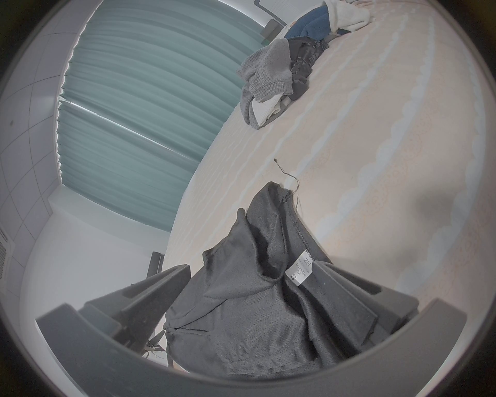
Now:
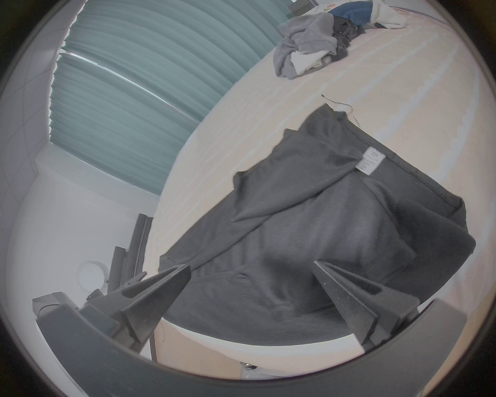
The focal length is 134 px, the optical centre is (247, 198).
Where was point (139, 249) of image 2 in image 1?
hidden
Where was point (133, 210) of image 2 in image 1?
[146, 248]
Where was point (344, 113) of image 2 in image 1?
[289, 193]
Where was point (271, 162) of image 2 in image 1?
[228, 246]
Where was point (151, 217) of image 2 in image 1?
[163, 255]
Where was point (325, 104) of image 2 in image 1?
[271, 181]
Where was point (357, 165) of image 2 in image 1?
[288, 273]
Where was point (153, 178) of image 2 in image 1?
[163, 217]
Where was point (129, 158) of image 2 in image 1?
[138, 200]
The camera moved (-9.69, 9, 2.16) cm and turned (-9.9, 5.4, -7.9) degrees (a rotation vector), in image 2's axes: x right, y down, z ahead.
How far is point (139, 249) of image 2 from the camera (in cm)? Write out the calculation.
Same point in image 1: hidden, so can't triangulate
Depth ≈ 160.7 cm
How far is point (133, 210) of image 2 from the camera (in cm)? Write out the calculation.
Same point in image 1: (146, 248)
Lens distortion: too large to triangulate
Depth ≈ 184.4 cm
